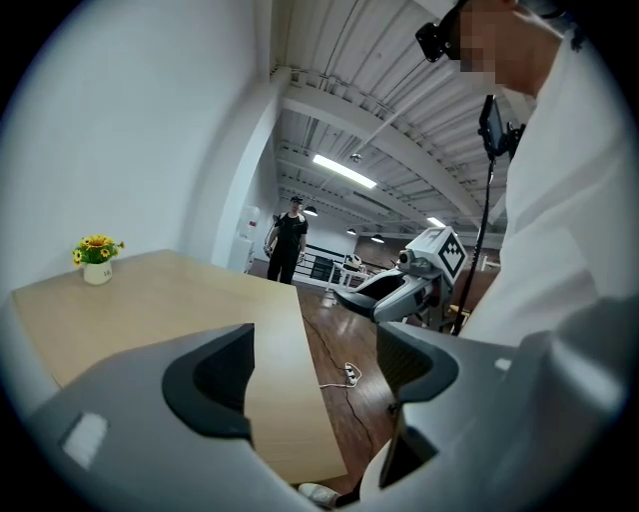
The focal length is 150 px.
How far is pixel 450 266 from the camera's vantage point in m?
0.178

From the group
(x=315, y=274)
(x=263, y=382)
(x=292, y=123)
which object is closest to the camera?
(x=263, y=382)

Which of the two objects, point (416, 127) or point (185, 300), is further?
point (416, 127)

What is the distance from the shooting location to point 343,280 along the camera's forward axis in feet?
10.081

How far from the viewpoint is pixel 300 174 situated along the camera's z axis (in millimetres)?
4092

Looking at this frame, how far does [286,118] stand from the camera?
6.739 ft

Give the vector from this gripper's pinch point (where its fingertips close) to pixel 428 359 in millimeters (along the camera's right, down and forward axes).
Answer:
(33, -14, -68)

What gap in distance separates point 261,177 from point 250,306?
9.516ft

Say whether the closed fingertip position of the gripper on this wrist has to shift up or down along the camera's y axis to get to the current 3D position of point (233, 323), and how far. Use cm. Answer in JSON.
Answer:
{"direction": "down", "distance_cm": 19.3}

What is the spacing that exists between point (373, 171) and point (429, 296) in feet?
11.750

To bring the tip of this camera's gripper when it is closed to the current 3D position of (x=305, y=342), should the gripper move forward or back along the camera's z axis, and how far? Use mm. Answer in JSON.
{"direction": "forward", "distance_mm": 390}

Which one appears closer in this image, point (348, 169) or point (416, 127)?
point (416, 127)

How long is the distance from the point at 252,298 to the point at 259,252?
3894 millimetres

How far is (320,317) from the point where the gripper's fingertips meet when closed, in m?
2.328

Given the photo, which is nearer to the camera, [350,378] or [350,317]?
[350,378]

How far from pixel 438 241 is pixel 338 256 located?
4.354m

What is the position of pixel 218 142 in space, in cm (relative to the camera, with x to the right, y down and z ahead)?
(-87.8, -96.4, 97.5)

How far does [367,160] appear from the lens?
2711mm

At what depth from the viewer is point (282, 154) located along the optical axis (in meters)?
3.186

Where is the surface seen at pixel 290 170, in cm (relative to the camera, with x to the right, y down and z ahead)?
(-87.1, -243.4, 400.8)

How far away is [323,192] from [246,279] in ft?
13.888

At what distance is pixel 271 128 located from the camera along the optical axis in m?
1.547

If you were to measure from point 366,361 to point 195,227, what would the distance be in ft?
7.239

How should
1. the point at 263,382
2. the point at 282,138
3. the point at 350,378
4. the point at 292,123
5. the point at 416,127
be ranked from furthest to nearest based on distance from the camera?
the point at 282,138 > the point at 292,123 > the point at 416,127 > the point at 350,378 > the point at 263,382

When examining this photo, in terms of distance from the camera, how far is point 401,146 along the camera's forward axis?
166.0cm

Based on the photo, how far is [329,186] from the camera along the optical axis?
428.5cm

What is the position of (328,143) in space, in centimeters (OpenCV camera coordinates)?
(17.2, -213.5, 252.2)
